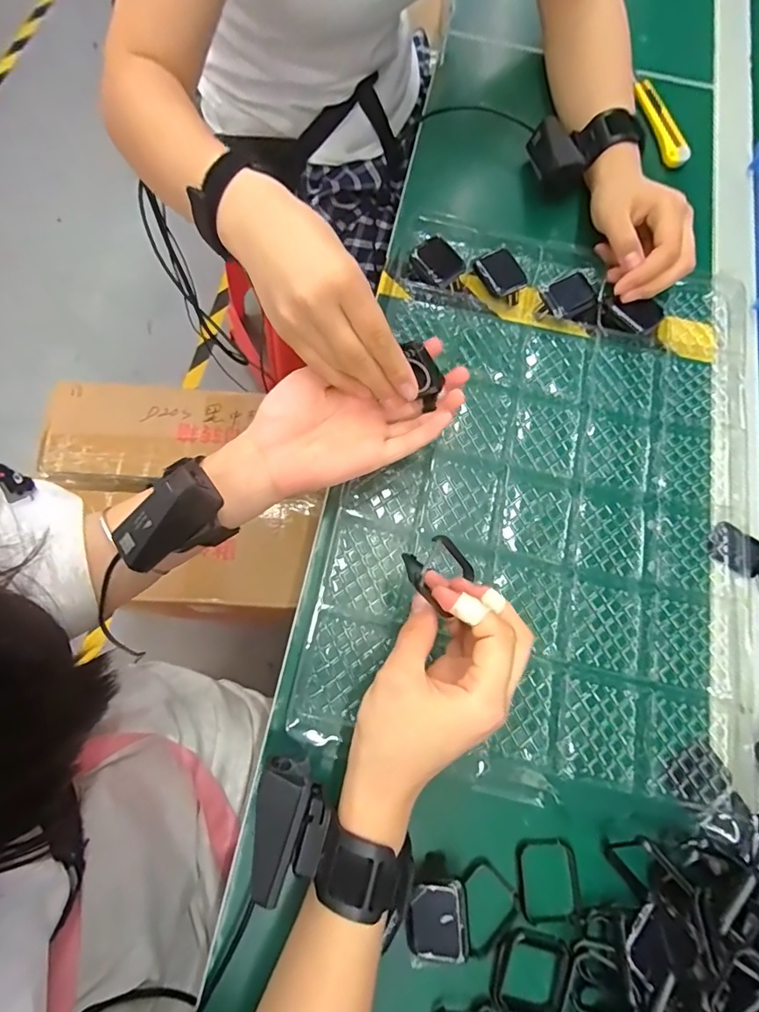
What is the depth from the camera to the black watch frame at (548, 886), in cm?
30.8
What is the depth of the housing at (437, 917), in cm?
29.2
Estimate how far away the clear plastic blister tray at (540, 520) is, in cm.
37.5
